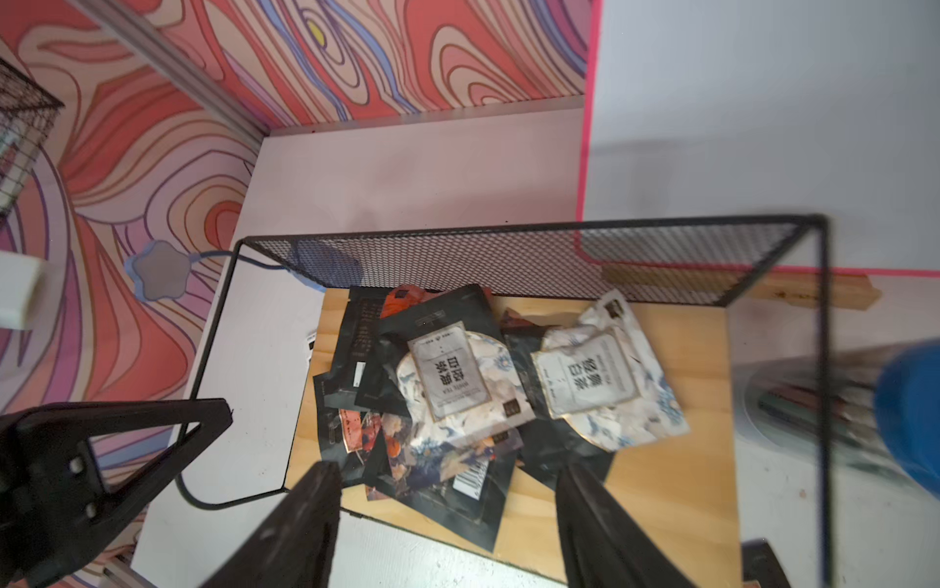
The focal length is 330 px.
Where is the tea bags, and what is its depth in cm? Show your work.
Position in the image: (458, 387)
Edge pixels: (420, 304), (476, 442)
Span in the image = √((476 − 420)² + (442 − 304)²) = 149 px
Physical span ≈ 9.1 cm
Distance = focal length × physical span / span in the image = 330 × 9.1 / 149 = 20.2 cm
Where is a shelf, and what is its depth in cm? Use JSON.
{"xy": [687, 484], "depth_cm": 17.6}
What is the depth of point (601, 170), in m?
0.25
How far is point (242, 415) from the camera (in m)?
0.49
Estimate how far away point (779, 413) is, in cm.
22.3
